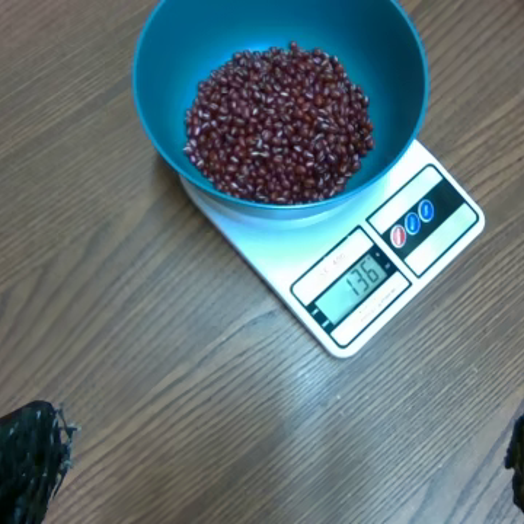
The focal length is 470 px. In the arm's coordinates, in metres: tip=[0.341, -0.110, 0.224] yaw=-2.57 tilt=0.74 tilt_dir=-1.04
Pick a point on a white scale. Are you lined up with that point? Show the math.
White scale: pixel (347, 261)
Spot straight below the gripper: (278, 409)
Error right in the picture: about 0.046 m
Error up in the picture: about 0.098 m
Picture right, in the arm's axes = (cos(yaw), sin(yaw)) = (cos(-2.57), sin(-2.57)) = (-0.841, -0.541)
Picture up, in the arm's axes = (-sin(yaw), cos(yaw)) = (0.541, -0.841)
Move = error right * picture right + error up * picture up = 0.046 * (-0.841, -0.541) + 0.098 * (0.541, -0.841) = (0.014, -0.107) m
Target = tip + move = (0.341, -0.110) + (0.014, -0.107) = (0.355, -0.217) m
Distance to move = sqrt(0.014^2 + (-0.107)^2) = 0.108 m
Lined up (within 0.02 m)? 0.108 >= 0.02, so no
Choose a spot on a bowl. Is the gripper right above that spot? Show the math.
Bowl: pixel (198, 29)
Spot straight below the gripper: (278, 409)
Error right in the picture: about -0.055 m
Error up in the picture: about 0.234 m
Picture right, in the arm's axes = (cos(yaw), sin(yaw)) = (cos(-2.57), sin(-2.57)) = (-0.841, -0.541)
Picture up, in the arm's axes = (-sin(yaw), cos(yaw)) = (0.541, -0.841)
Move = error right * picture right + error up * picture up = -0.055 * (-0.841, -0.541) + 0.234 * (0.541, -0.841) = (0.173, -0.167) m
Target = tip + move = (0.341, -0.110) + (0.173, -0.167) = (0.514, -0.277) m
Distance to move = sqrt(0.173^2 + (-0.167)^2) = 0.240 m
Lined up (within 0.02 m)? 0.240 >= 0.02, so no
